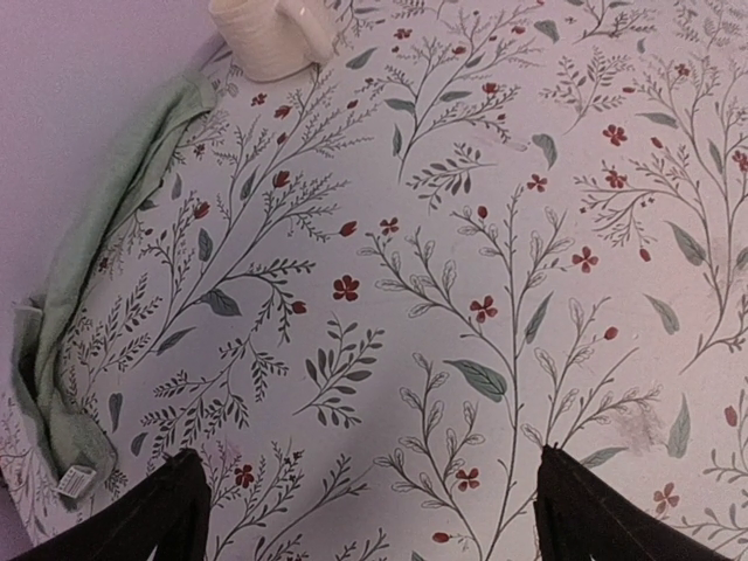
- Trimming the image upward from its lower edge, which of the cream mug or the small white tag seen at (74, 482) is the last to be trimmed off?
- the cream mug
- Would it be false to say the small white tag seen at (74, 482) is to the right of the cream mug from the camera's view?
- yes
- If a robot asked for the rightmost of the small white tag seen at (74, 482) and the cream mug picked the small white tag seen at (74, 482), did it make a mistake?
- yes
